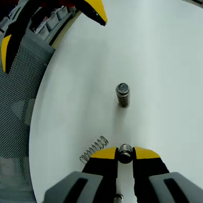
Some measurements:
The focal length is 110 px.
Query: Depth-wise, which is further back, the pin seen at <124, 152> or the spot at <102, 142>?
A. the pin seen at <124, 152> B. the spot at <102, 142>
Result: B
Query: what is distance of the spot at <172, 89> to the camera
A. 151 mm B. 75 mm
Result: A
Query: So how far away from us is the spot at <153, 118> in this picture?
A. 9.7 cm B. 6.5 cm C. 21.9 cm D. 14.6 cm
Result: D
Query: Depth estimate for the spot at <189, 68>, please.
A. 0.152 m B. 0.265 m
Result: A
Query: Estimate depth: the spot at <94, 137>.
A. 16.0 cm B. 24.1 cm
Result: A
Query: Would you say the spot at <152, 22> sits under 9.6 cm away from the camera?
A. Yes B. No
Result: B
